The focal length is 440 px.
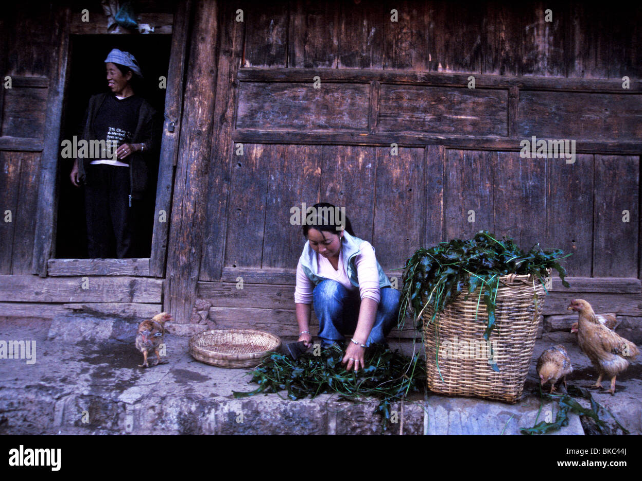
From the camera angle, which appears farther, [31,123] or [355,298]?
[31,123]

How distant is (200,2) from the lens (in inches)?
161

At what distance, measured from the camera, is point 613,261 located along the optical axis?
399 cm

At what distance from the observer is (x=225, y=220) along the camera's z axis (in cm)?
406

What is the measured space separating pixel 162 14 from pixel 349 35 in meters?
1.78

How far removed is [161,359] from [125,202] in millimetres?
1790

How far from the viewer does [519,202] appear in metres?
3.99

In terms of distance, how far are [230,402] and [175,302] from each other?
1570mm

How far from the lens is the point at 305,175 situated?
4.03 meters

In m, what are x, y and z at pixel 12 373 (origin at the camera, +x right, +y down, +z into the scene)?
(-2.10, 0.90, 2.99)

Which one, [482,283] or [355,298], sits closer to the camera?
[482,283]

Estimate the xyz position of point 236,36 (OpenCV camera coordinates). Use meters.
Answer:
(-0.80, -1.91, 4.13)

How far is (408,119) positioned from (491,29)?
3.75 ft

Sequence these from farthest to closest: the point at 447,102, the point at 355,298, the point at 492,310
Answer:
the point at 447,102
the point at 355,298
the point at 492,310

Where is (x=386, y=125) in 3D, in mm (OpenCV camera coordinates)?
(598, -1055, 4052)

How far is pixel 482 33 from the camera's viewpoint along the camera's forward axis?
4.07m

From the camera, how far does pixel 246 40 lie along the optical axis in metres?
4.14

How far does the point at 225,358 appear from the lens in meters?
3.06

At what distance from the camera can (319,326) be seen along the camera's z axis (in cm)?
331

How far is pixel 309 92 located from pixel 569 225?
2.64 m

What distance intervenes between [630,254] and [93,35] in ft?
18.1

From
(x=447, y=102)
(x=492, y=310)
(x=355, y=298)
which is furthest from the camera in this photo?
(x=447, y=102)

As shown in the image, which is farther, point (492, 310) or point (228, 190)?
point (228, 190)
